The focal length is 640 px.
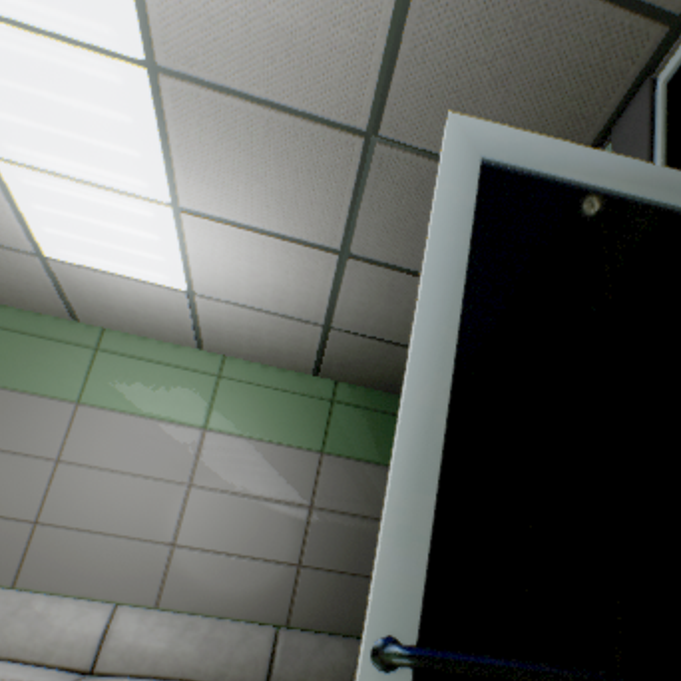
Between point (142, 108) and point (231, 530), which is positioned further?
point (231, 530)

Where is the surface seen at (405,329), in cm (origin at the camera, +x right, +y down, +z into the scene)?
(51, -6, 482)

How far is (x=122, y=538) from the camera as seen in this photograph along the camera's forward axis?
5.13 metres

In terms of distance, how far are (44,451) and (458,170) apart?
497 cm

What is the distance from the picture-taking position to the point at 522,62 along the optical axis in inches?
106

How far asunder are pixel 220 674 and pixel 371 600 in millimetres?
4258

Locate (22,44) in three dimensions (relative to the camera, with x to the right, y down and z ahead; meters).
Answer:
(-1.35, -1.25, 3.31)

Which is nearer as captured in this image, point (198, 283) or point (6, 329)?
point (198, 283)

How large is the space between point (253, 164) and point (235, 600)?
3.29 meters

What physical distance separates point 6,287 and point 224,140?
2.89m

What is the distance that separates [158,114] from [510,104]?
1721mm

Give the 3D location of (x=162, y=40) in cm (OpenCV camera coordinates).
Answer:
(-71, -123, 309)

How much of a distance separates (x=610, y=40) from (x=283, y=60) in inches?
53.3

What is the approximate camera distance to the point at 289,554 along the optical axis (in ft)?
17.1

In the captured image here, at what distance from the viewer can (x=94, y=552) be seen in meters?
5.07

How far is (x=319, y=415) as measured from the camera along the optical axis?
227 inches

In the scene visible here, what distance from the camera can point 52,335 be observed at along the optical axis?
229 inches

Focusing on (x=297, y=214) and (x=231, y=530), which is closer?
(x=297, y=214)

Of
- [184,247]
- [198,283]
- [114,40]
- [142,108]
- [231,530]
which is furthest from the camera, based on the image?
[231,530]

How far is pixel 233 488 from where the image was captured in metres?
5.40

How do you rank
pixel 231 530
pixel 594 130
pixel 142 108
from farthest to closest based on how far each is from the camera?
1. pixel 231 530
2. pixel 142 108
3. pixel 594 130

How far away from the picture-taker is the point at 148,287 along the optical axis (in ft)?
16.6

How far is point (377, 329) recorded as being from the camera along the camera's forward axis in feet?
16.1
